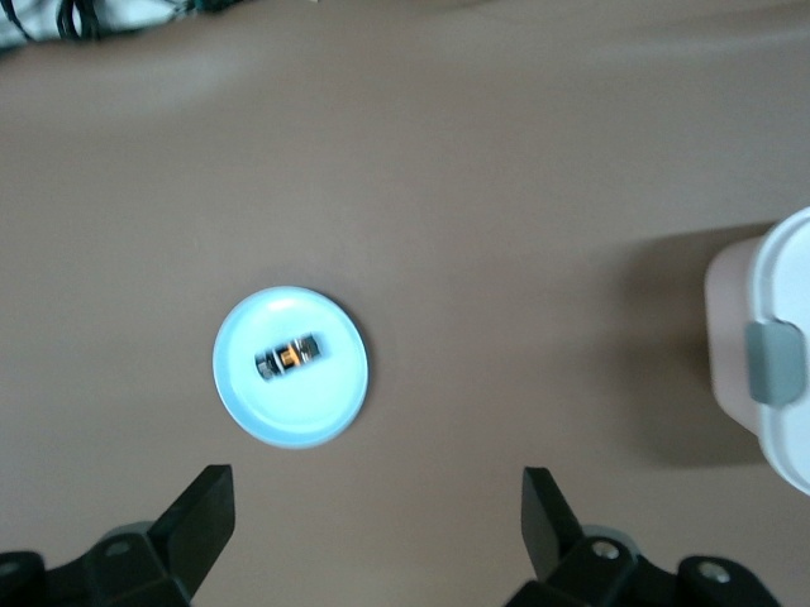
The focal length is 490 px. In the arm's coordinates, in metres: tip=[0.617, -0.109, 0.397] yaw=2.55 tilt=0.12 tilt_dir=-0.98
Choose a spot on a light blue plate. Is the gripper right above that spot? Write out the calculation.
Light blue plate: pixel (299, 410)
Spot straight below the gripper: (440, 348)
Gap right in the picture ≈ -0.169 m
Gap up in the picture ≈ -0.074 m
Picture right, in the arm's axes = (cos(yaw), sin(yaw)) = (cos(2.55), sin(2.55)) = (-0.830, 0.558)
Picture up, in the arm's axes = (-sin(yaw), cos(yaw)) = (-0.558, -0.830)
Move = gap right × picture right + gap up × picture up = -0.169 × (-0.830, 0.558) + (-0.074) × (-0.558, -0.830) = (0.182, -0.033) m
New position = tip + move = (0.617, -0.109) + (0.182, -0.033) = (0.799, -0.142) m
Distance to move = √(0.182² + (-0.033)²) = 0.185 m
Lined up (within 0.02 m)? 0.185 ≥ 0.02, so no
